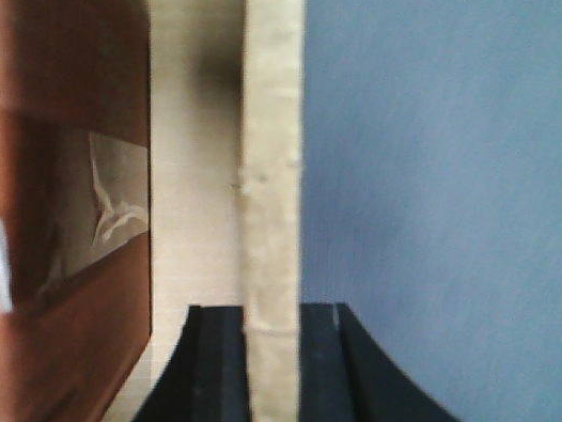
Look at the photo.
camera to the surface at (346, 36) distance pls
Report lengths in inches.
About 12.4 inches.
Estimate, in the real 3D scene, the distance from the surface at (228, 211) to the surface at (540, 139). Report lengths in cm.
Close to 20.3 centimeters.
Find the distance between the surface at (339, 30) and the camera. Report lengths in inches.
I'd say 12.3 inches.
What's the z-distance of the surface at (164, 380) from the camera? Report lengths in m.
0.087 meters.
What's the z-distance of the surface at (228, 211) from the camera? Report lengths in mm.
Somewhere near 263 millimeters.
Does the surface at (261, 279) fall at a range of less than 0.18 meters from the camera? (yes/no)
Yes
